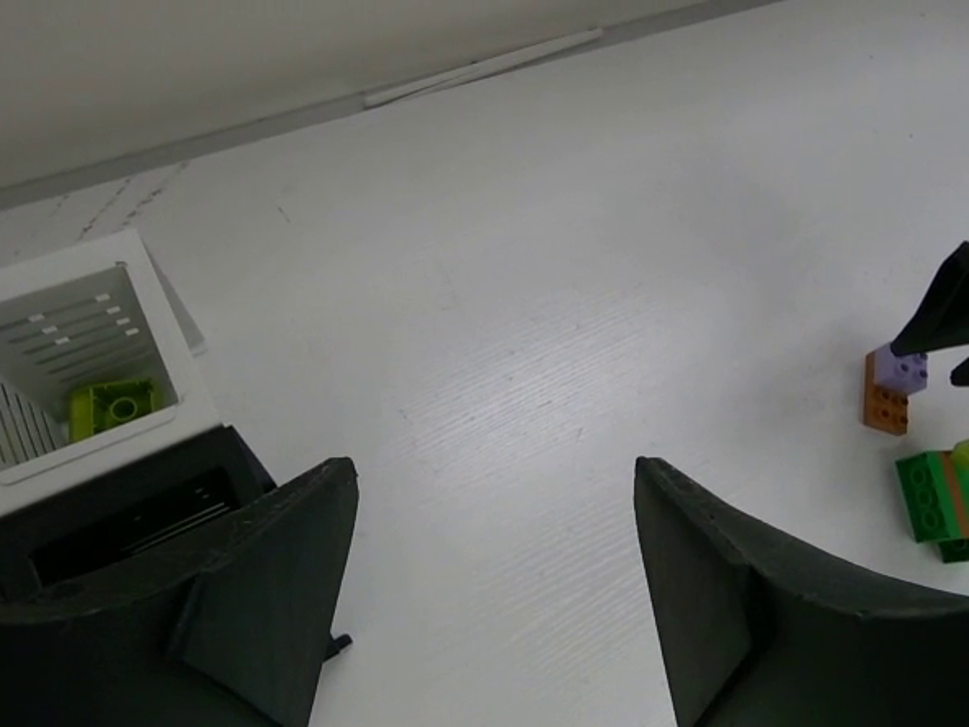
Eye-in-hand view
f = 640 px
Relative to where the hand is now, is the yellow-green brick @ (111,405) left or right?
From what I can see, left.
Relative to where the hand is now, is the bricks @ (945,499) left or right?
From what I can see, right.
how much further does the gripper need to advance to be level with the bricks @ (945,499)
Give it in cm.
14.7 cm more.
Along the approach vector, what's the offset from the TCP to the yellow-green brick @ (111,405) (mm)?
The yellow-green brick @ (111,405): 135 mm.
